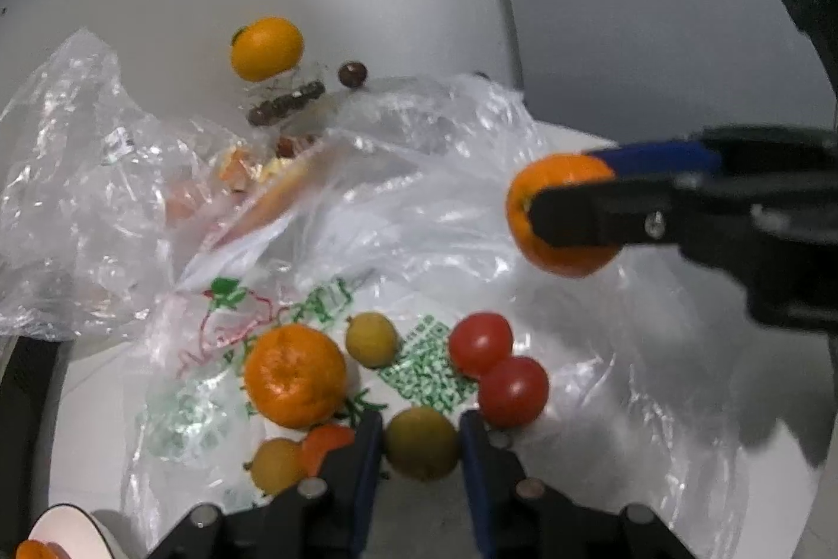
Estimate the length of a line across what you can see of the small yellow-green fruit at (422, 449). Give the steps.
Actual size ≈ 2.5 cm
Edge pixels: (419, 406), (425, 481)
Apparent size = √((425 − 419)² + (481 − 406)²) = 75 px
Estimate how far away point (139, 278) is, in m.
0.21
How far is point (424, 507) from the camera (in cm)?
12.3
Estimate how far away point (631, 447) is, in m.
0.12
